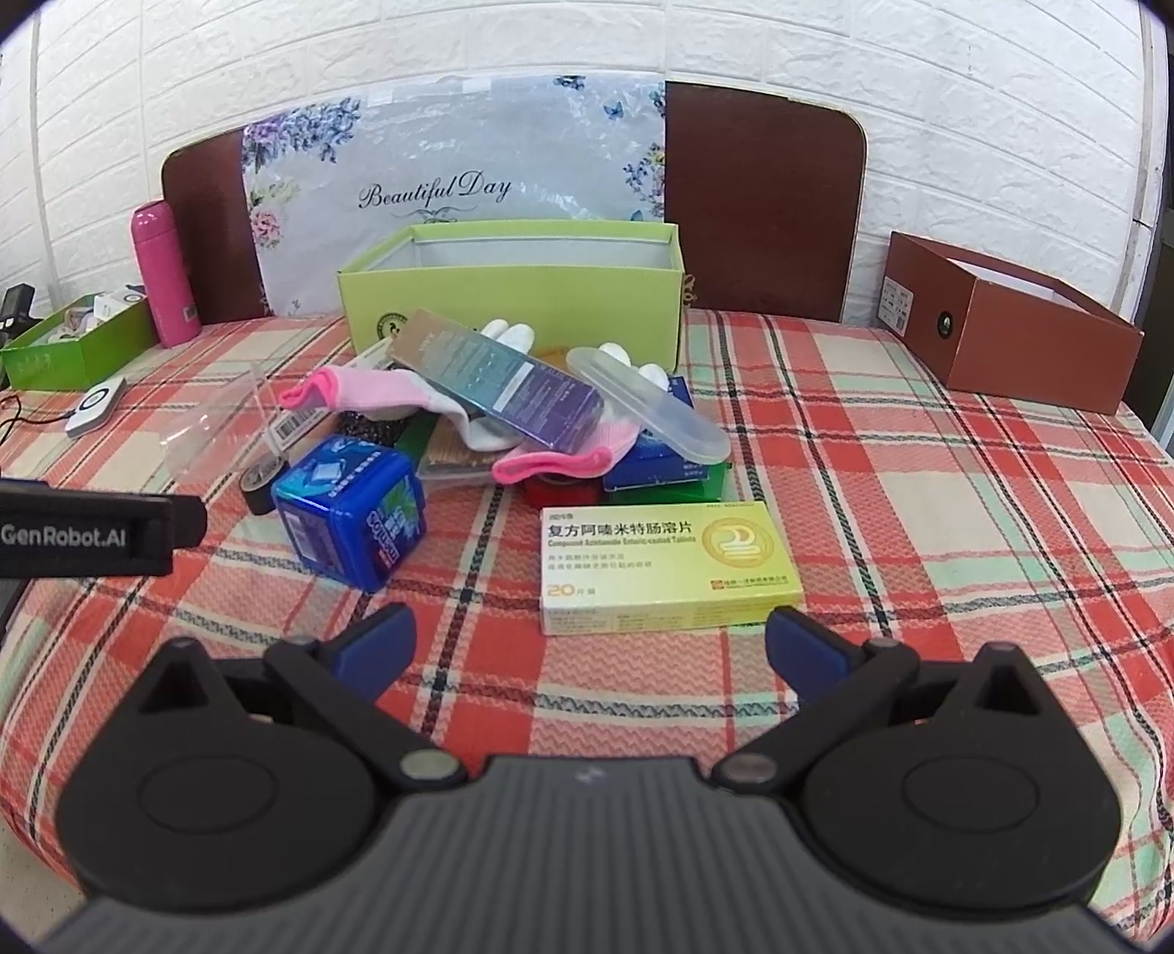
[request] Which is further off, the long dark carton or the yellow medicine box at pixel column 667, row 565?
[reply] The long dark carton
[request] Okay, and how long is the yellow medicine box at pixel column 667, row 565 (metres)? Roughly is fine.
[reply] Around 0.12 m
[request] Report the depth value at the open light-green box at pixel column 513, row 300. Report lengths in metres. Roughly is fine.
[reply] Around 0.39 m
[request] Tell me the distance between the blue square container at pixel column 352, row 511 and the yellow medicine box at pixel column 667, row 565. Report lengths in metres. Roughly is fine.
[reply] Around 0.14 m
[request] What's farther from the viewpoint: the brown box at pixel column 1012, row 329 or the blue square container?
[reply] The brown box
